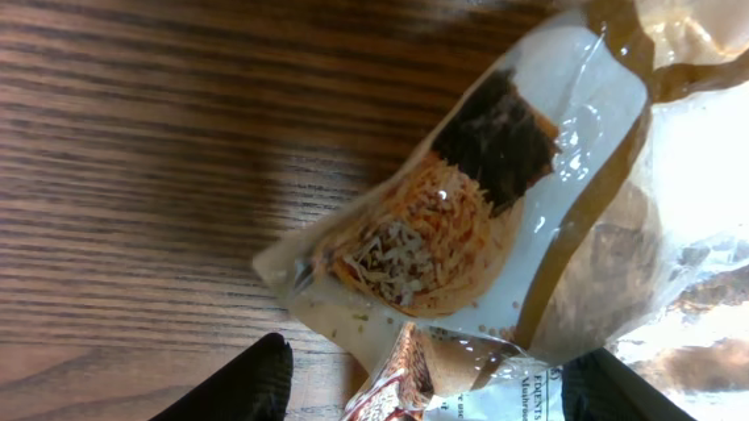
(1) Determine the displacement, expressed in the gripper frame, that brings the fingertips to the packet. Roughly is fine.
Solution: right 1 inch / up 2 inches / back 0 inches
